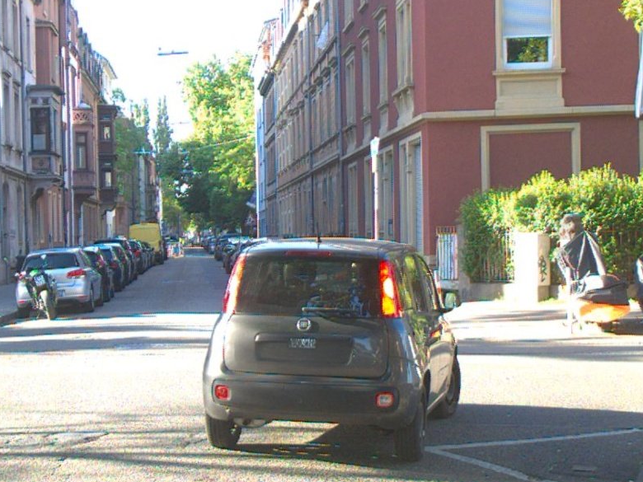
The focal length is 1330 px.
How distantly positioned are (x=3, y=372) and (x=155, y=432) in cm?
530

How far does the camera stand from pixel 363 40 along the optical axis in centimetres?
4138

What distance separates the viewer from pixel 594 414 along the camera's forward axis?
11928 mm

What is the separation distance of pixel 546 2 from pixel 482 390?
61.6ft

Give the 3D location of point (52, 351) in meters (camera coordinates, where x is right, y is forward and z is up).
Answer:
(-3.67, 17.98, -1.44)

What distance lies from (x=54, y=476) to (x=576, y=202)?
18949 millimetres

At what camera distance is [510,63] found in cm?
3570

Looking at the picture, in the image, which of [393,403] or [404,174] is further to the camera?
[404,174]

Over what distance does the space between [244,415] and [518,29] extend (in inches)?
887

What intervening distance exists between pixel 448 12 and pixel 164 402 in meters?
19.8

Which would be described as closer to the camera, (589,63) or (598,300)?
(598,300)

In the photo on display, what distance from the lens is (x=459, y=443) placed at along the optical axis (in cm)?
1030

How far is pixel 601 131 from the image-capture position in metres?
30.4

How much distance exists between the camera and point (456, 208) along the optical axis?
100 feet

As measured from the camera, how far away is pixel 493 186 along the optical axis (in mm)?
30573

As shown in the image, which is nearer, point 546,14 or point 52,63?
point 546,14

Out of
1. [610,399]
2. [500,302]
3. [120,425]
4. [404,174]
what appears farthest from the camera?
[404,174]

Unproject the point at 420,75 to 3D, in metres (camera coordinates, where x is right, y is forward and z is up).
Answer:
(2.31, 31.62, 3.71)

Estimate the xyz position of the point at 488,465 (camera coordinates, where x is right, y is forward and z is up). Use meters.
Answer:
(1.17, 9.46, -1.51)

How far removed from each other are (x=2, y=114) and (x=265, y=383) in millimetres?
38663

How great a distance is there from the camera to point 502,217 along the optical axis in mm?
28036

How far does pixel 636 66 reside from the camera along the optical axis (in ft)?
99.5

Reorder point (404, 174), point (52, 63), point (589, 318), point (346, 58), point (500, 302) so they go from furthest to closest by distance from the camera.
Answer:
point (52, 63), point (346, 58), point (404, 174), point (500, 302), point (589, 318)
